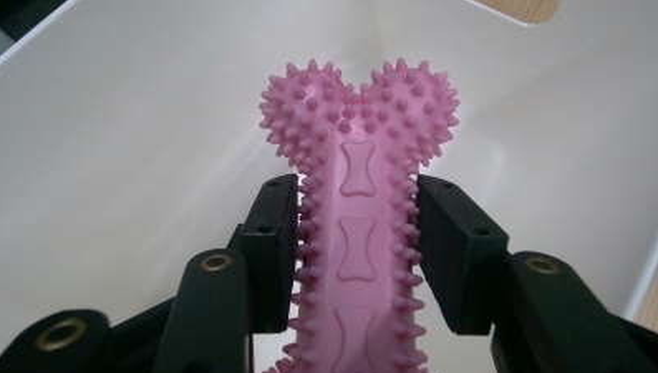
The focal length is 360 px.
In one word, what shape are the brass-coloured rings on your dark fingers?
Round
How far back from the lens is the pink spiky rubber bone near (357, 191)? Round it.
About 0.08 metres
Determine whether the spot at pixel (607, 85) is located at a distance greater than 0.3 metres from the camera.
No
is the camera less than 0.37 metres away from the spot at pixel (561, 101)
Yes
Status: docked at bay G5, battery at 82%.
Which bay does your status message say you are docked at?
Bay G5
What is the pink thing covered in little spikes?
It is a bone-shaped chew toy.
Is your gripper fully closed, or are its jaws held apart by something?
My jaws are held partly open by the object gripped between them.
